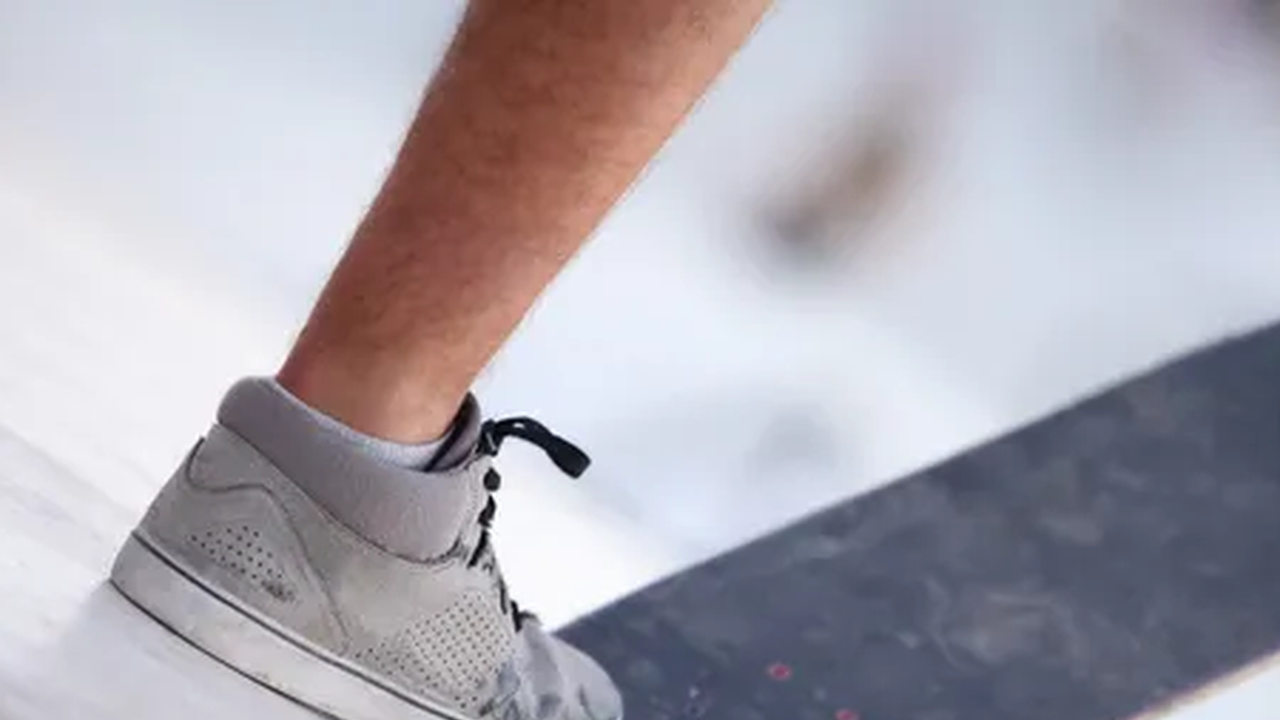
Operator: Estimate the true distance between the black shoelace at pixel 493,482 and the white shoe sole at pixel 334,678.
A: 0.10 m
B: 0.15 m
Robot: B
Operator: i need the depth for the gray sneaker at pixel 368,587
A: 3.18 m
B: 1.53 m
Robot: B
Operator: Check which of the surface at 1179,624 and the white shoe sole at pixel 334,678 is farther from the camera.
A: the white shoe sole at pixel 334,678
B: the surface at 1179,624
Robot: B
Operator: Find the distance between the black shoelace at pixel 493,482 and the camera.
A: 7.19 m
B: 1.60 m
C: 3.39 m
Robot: B
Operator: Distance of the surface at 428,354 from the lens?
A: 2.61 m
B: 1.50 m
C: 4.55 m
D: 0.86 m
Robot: B
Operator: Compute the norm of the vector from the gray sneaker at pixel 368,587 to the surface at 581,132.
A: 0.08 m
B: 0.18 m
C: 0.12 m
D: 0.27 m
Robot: D
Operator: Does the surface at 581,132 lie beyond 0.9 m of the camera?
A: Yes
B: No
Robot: A
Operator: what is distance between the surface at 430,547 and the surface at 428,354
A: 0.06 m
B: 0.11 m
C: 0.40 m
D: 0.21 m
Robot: B
